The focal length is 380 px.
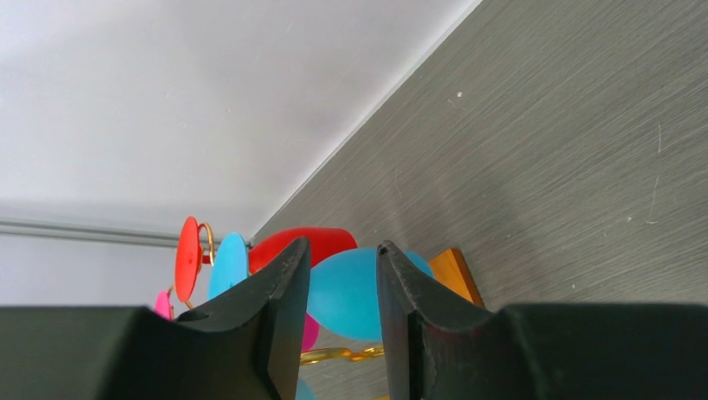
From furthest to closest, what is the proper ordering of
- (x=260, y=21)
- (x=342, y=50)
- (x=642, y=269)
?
1. (x=342, y=50)
2. (x=260, y=21)
3. (x=642, y=269)

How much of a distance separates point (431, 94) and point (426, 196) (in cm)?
16.6

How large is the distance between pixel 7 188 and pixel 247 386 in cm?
91.4

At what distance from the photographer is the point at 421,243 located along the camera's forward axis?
570mm

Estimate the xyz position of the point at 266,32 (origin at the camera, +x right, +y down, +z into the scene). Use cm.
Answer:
(-13.0, -24.9, 55.2)

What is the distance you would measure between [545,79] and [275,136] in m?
0.48

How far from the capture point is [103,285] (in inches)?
32.64

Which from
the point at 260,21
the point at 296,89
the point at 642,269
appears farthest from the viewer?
the point at 296,89

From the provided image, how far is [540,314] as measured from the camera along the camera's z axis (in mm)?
34

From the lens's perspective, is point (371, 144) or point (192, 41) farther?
point (371, 144)

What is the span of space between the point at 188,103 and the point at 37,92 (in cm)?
21.1

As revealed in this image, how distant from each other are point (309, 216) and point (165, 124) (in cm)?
33.9

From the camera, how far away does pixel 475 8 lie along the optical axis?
1.844 feet

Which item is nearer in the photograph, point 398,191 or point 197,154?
point 398,191

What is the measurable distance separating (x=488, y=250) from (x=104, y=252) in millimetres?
854

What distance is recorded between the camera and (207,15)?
511mm

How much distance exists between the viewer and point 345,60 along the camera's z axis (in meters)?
0.62

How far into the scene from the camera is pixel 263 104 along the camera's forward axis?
0.67m

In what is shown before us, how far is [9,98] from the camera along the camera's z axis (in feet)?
1.80

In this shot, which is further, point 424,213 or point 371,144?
point 371,144

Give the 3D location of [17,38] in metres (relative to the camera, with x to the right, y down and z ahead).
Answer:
(-0.444, -0.214, 0.484)

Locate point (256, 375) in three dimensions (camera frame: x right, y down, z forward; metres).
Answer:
(-0.016, 0.029, 0.062)

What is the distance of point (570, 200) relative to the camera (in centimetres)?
41.3
